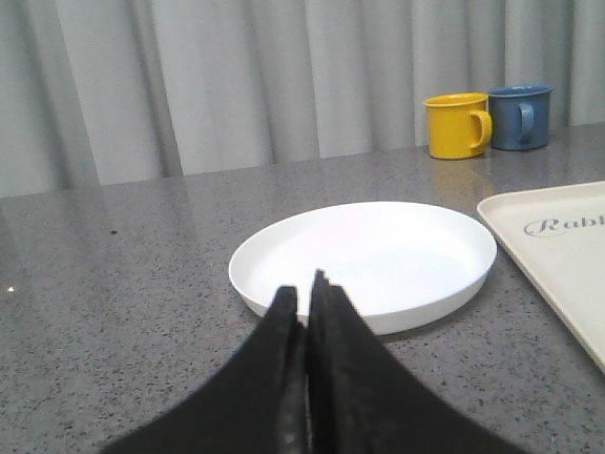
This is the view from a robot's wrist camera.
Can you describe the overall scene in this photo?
A speckled dark grey surface holds a shallow white oval dish, with part of a cream-coloured item bearing dark lettering at the right edge. A yellow mug and a blue mug sit towards the back, in front of a pale, curtain-like backdrop. A dark, blurry shape, probably part of the gripper, rises from the bottom edge.
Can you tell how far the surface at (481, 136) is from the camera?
58.8 cm
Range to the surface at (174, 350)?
31.2 cm
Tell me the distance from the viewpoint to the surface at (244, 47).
65.7 cm
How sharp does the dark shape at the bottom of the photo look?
It looks blurry and out of focus.
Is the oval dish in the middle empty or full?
It looks empty.
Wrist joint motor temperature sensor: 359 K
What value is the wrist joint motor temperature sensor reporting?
The sensor is reporting 359 K.
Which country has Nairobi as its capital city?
Nairobi is the capital city of Kenya.
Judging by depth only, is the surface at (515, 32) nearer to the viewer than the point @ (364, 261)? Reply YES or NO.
NO
